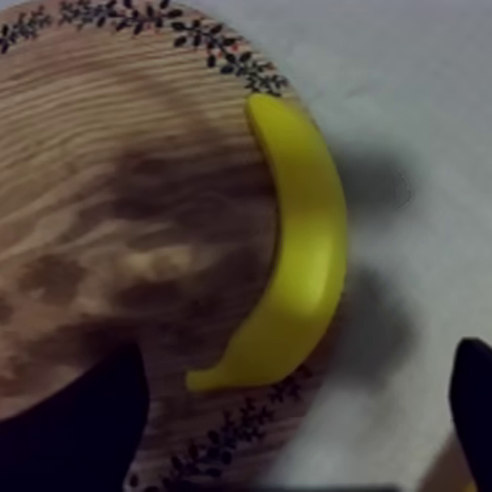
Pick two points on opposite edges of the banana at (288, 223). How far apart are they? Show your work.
Actual size ≈ 12.8 cm
Opposite edges: (253, 385), (311, 120)
Size in the image = √((311 − 253)² + (385 − 120)²) = 271 px
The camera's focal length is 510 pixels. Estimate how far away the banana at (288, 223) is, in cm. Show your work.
Distance = focal length × actual size ÷ size in the image = 510 × 12.8 ÷ 271 = 24.1 cm
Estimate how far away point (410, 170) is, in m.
0.28
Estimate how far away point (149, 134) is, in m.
0.25
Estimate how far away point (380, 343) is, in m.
0.27
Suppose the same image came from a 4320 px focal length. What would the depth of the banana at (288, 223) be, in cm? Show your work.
Distance = focal length × actual size ÷ size in the image = 4320 × 12.8 ÷ 271 = 204.0 cm
